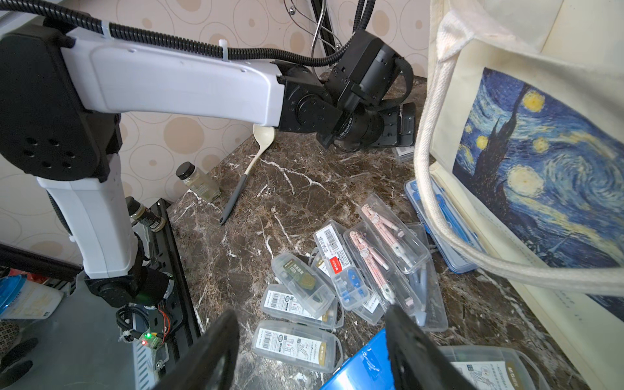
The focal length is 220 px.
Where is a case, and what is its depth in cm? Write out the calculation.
Location: (302, 345)
Endpoints: (254, 333), (342, 357)
Size in the image = √((342 − 254)² + (357 − 333)²) = 91 px
True size ≈ 13.5 cm
Depth = focal length × true size ÷ size in the image = 220 × 13.5 ÷ 91 = 32.6 cm
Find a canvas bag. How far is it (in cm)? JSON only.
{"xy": [484, 61], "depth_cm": 20.1}
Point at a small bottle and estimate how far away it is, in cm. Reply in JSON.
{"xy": [196, 179], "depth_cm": 52.6}
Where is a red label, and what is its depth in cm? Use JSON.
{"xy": [336, 266], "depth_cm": 32.9}
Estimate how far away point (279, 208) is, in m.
0.48
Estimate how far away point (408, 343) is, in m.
0.07
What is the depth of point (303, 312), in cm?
32.9
